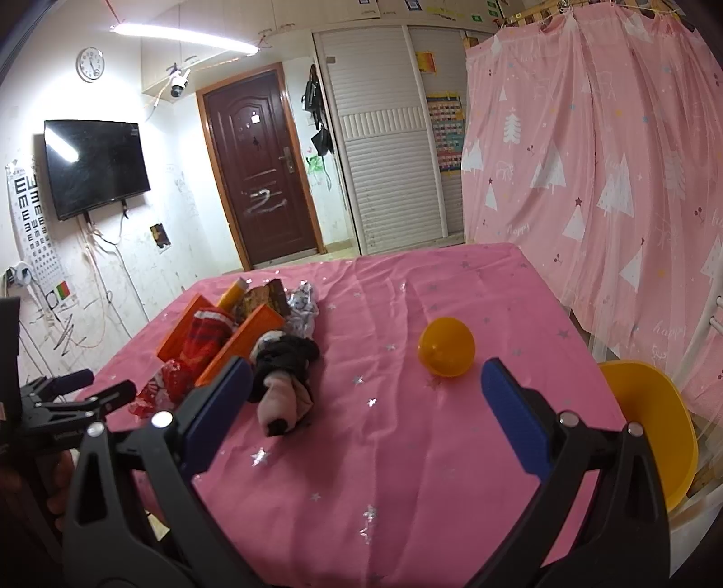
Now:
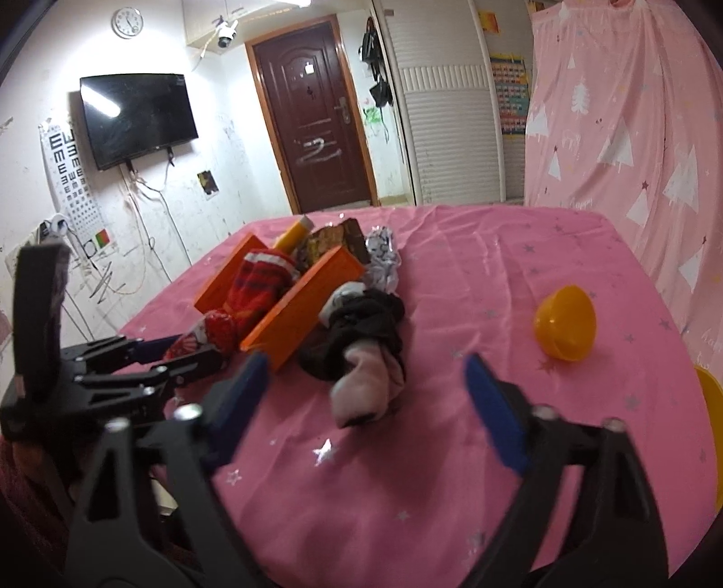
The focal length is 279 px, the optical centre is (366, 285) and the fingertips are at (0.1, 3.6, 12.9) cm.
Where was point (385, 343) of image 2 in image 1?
[293, 373]
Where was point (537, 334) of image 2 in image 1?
[421, 359]
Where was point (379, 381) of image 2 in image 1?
[286, 397]
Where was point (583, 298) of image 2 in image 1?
[459, 326]
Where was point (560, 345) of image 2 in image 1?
[436, 366]
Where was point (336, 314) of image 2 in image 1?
[259, 355]
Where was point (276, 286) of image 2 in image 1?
[219, 337]
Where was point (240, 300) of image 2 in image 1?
[193, 349]
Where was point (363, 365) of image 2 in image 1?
[273, 387]
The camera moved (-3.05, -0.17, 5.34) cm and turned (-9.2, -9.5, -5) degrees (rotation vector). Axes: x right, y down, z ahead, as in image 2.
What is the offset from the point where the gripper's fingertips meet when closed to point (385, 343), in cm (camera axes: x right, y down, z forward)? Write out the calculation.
Same point in image 1: (293, 373)
Lens distortion: too large to triangulate
Depth ≈ 12.7 cm
Right of the camera = (x − centre x) × depth ÷ focal length = (385 − 366) × 12.7 ÷ 279 = 0.9 cm
Down from the camera = (y − centre y) × depth ÷ focal length = (343 − 285) × 12.7 ÷ 279 = 2.6 cm
From the fingertips = (right, down, depth) − fingertips = (0.9, 2.6, 12.7) − (0.1, 3.6, 12.9) = (0.8, -1.0, -0.2) cm
Would closing now pinch that exact spot? maybe
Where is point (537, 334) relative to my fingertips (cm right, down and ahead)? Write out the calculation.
Same point in image 1: (421, 359)
Lens distortion: too large to triangulate
Depth ≈ 13.6 cm
Right of the camera ≈ 9.7 cm
Down from the camera ≈ 2.8 cm
From the fingertips = (right, down, depth) − fingertips = (9.7, 2.8, 13.6) − (0.1, 3.6, 12.9) = (9.6, -0.8, 0.7) cm
Would closing now pinch that exact spot? no
